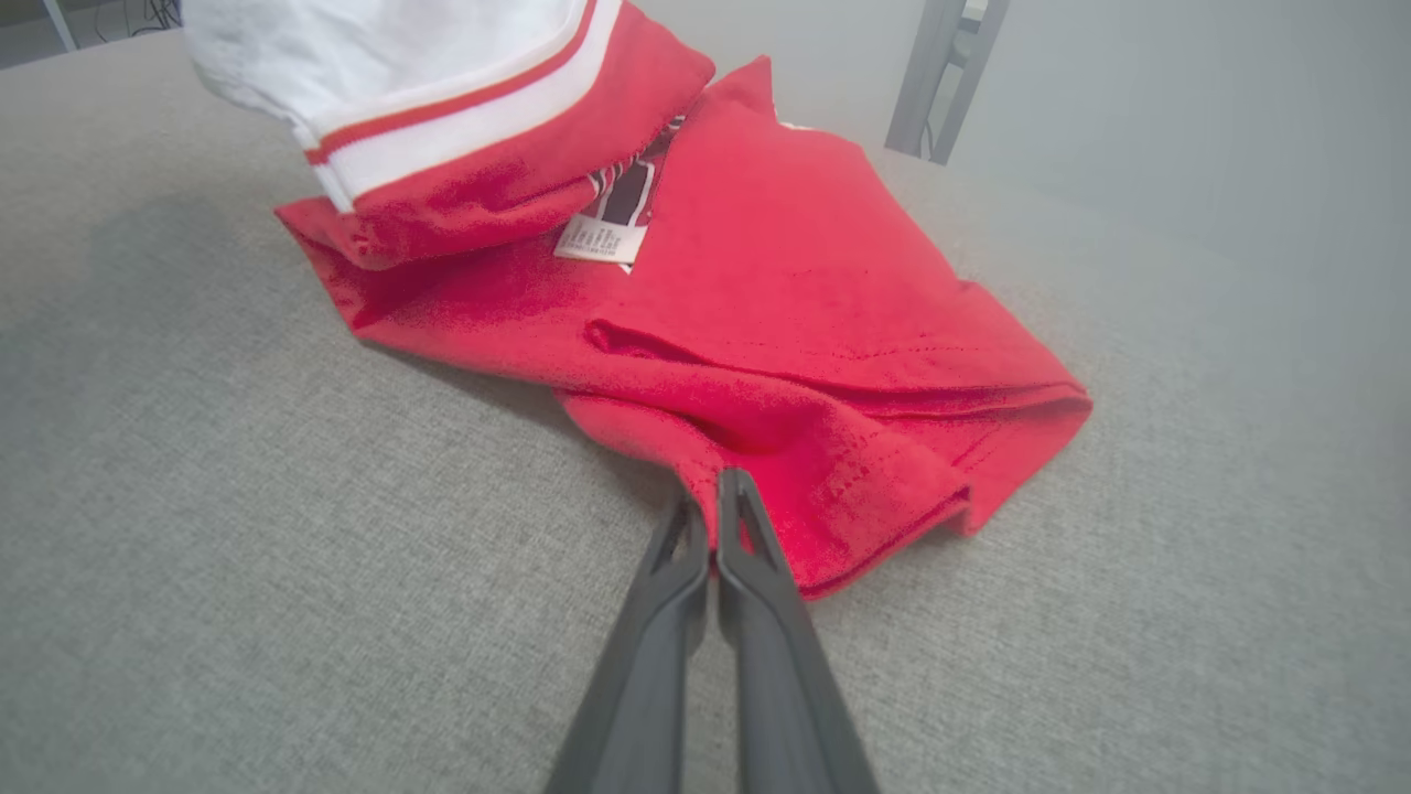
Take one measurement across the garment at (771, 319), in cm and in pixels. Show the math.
Physical span ≈ 19.5 cm
Endpoints: (395, 101), (1033, 471)
Span in pixels = √((1033 − 395)² + (471 − 101)²) = 738 px
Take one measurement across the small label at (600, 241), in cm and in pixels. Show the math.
Physical span ≈ 2.7 cm
Endpoints: (562, 234), (638, 248)
Span in pixels = √((638 − 562)² + (248 − 234)²) = 77 px
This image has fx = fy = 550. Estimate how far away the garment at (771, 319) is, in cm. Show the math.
Depth = focal length × physical span ÷ span in pixels = 550 × 19.5 ÷ 738 = 14.5 cm
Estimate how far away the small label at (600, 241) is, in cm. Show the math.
Depth = focal length × physical span ÷ span in pixels = 550 × 2.7 ÷ 77 = 19.3 cm
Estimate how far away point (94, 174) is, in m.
0.234
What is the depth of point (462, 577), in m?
0.127
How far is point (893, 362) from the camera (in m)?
0.151
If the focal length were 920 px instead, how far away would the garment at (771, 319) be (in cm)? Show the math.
Depth = focal length × physical span ÷ span in pixels = 920 × 19.5 ÷ 738 = 24.3 cm
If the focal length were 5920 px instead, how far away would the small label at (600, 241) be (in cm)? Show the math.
Depth = focal length × physical span ÷ span in pixels = 5920 × 2.7 ÷ 77 = 207.6 cm
